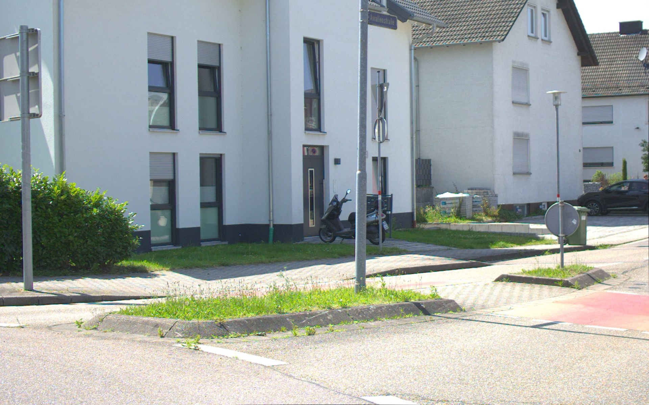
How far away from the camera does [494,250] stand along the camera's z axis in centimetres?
2869

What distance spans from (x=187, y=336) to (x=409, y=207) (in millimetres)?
26710

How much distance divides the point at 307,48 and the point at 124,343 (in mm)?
19648

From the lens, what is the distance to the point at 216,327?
1141cm

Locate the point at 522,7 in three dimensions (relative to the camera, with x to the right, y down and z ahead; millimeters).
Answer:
(7817, -7419, 45277)

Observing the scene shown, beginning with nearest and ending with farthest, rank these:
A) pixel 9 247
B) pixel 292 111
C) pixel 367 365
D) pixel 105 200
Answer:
1. pixel 367 365
2. pixel 9 247
3. pixel 105 200
4. pixel 292 111

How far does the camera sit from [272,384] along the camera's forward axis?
8835 millimetres

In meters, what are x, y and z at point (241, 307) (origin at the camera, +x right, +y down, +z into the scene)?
(-0.86, 1.16, 12.36)

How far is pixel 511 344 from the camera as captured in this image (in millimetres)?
11851

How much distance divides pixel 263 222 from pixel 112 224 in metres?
9.60

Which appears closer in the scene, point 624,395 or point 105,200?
point 624,395

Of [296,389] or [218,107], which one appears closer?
[296,389]

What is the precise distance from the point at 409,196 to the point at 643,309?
22.0 meters

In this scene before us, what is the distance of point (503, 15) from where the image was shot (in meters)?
45.4

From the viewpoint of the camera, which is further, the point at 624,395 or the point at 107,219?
the point at 107,219

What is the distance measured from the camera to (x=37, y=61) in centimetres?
1729

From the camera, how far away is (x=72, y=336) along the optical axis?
37.1ft

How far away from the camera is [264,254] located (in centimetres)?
2485

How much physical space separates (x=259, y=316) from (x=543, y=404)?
4.40 m

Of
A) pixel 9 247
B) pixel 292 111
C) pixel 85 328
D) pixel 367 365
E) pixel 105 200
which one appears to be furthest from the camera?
pixel 292 111

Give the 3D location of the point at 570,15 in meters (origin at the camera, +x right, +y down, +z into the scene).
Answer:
(10.86, -7.97, 50.61)

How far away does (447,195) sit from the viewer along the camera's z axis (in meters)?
42.4

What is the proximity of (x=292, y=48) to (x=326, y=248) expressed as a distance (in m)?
5.93
